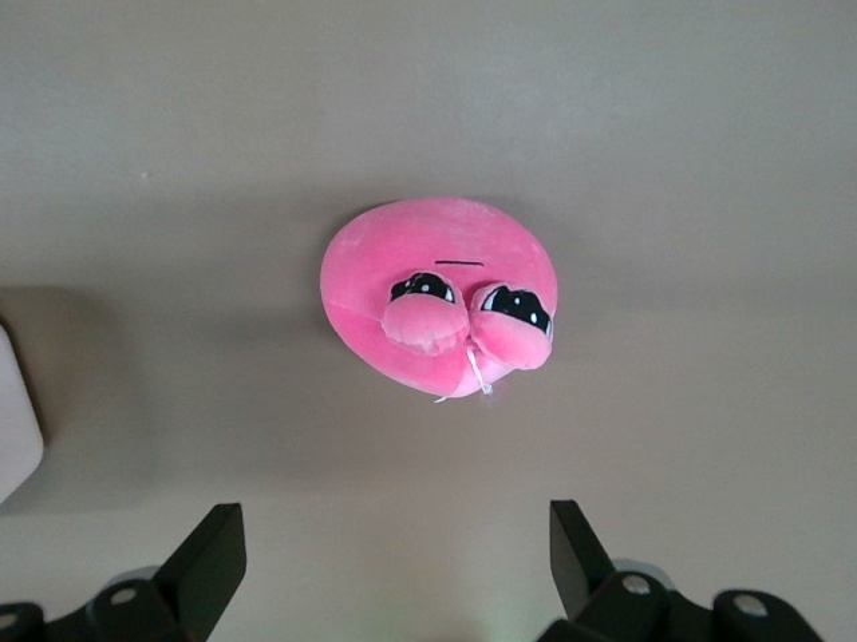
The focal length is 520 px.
<question>Would the gripper have to move left or right to meet the toy at pixel (438, 286)?
Options: left | right</question>
<answer>right</answer>
<question>how much further does the gripper need to advance to be level with the toy at pixel (438, 286)
Options: 2 inches | 3 inches | 12 inches | 6 inches</question>
<answer>6 inches</answer>
<question>wrist cam says up or down from the gripper's centerline for the toy at pixel (438, 286)?
Options: up | down</question>
<answer>up</answer>
